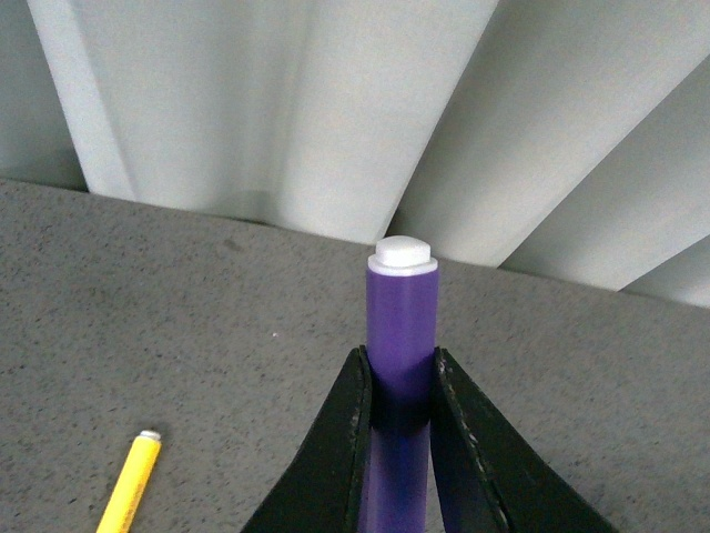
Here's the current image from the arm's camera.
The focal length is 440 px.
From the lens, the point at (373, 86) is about 26.7 cm away.
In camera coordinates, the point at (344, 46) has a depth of 25.1 cm.
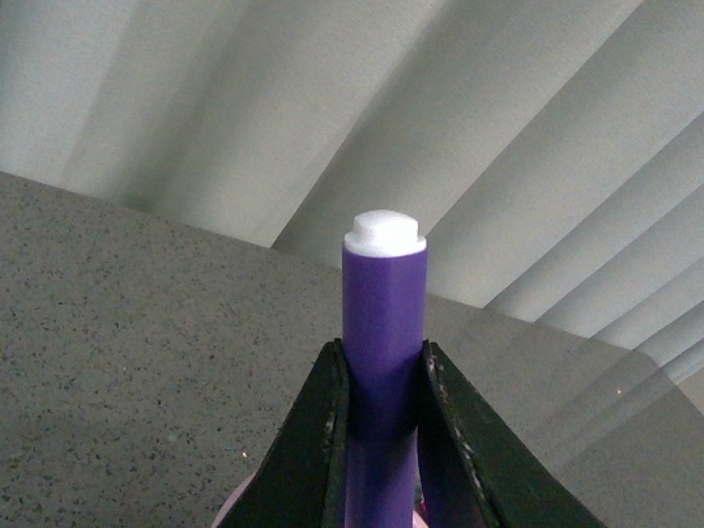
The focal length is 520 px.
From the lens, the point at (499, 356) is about 56.0 cm away.
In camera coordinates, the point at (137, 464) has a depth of 23.3 cm.
